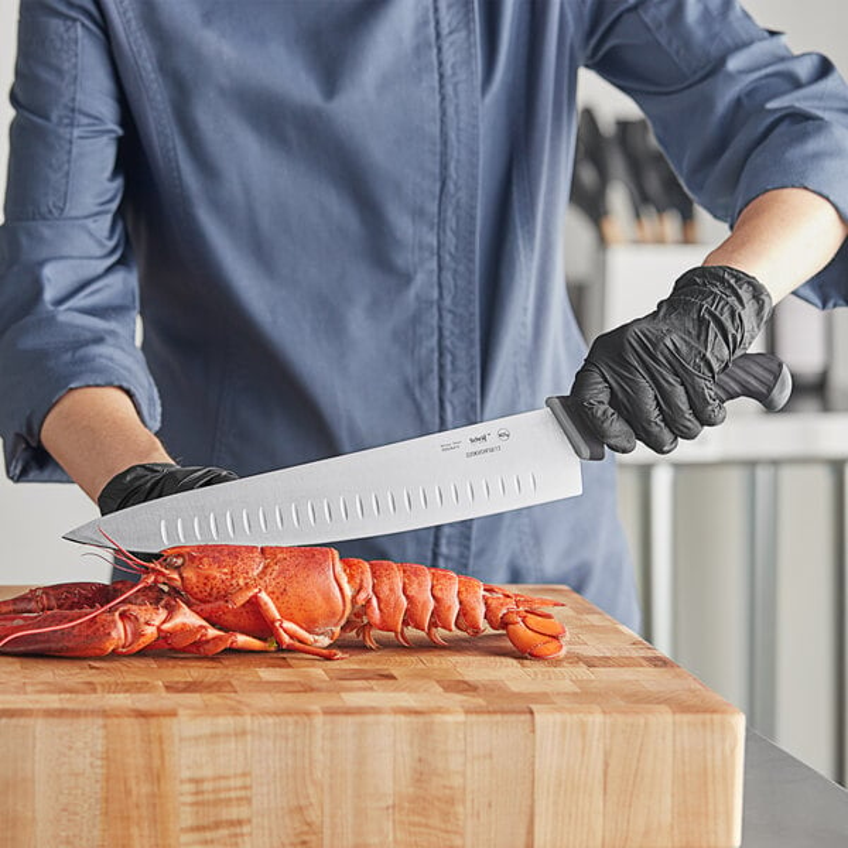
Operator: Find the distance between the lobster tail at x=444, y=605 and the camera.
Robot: 121.5 cm
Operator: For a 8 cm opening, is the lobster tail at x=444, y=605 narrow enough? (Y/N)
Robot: Y
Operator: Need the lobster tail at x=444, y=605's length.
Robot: 12.7 cm
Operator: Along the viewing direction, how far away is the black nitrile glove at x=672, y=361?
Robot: 120.3 cm
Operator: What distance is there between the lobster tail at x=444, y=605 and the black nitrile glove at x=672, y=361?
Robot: 19.5 cm
